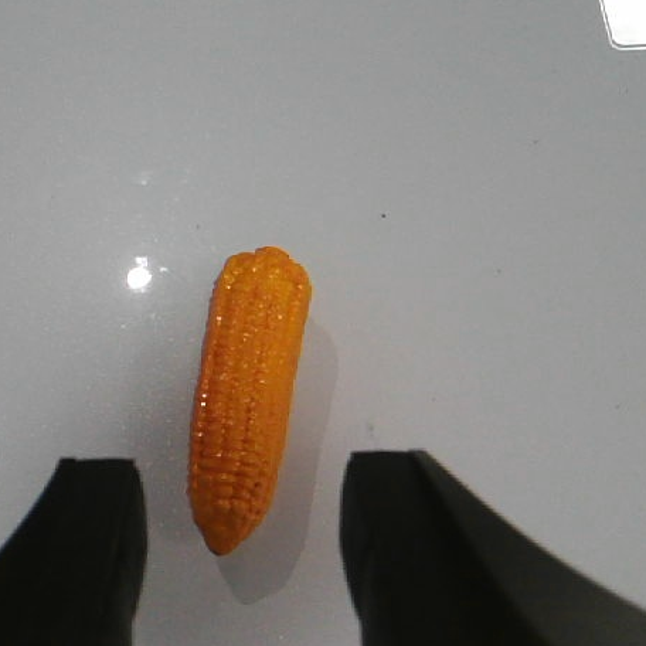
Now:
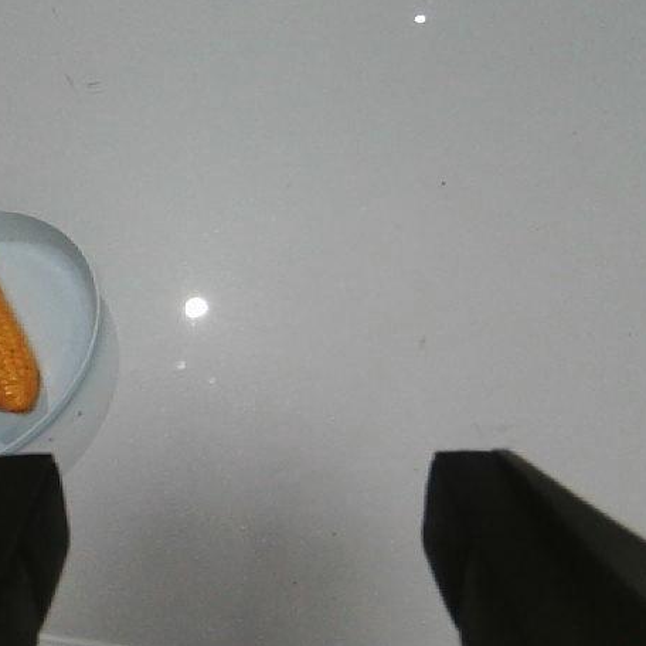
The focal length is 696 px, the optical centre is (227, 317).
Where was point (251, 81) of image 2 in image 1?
[147, 88]
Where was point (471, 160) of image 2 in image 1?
[415, 181]
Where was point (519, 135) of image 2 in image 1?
[470, 145]
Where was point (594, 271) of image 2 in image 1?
[570, 319]
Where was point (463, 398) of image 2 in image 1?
hidden
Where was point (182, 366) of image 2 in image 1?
hidden
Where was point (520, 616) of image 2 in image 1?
on the gripper
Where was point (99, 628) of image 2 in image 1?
out of view
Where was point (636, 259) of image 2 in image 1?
[620, 302]
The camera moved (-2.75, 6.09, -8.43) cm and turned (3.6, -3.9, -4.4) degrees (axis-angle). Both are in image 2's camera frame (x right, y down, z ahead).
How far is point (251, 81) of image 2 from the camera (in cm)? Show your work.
In image 1: (147, 88)
Lens distortion: small
With the camera's turn undone = (147, 88) rotated by (-3.6, 3.9, 4.4) degrees = (211, 133)
Shift in y = 133 - 81 = 52 px
Pixels from centre = 133 - 317 = -184 px
Depth = (focal length * move down - pixels from centre * move ahead) / shift = (696 * 6.09 - (-184) * (-8.43)) / 52 = (4238.64 - 1551.12) / 52 = 2687.52 / 52 = 51.7 cm
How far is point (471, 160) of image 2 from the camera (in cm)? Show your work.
In image 1: (415, 181)
Lens distortion: small
With the camera's turn undone = (415, 181) rotated by (-3.6, 3.9, 4.4) degrees = (473, 240)
Shift in y = 240 - 160 = 80 px
Pixels from centre = 240 - 317 = -77 px
Depth = (focal length * move down - pixels from centre * move ahead) / shift = (696 * 6.09 - (-77) * (-8.43)) / 80 = (4238.64 - 649.11) / 80 = 3589.53 / 80 = 44.9 cm
